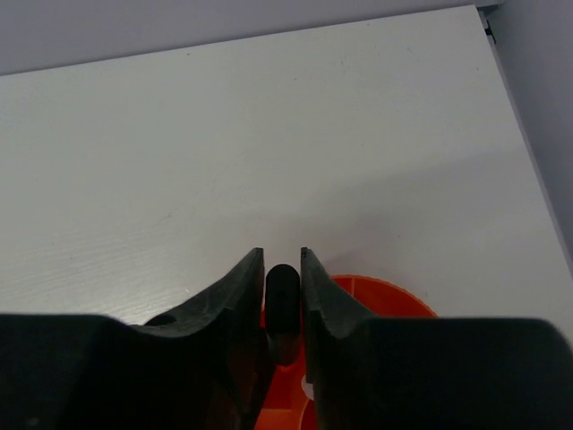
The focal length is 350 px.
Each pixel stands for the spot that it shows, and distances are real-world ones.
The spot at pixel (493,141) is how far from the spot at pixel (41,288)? ~41 centimetres
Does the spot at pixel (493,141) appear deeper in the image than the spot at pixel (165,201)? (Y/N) Y
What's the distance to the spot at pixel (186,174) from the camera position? ~29 centimetres
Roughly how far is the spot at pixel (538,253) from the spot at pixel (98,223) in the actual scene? ~39 centimetres
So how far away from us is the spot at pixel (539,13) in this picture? ~34 centimetres
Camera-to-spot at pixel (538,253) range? ~32 centimetres
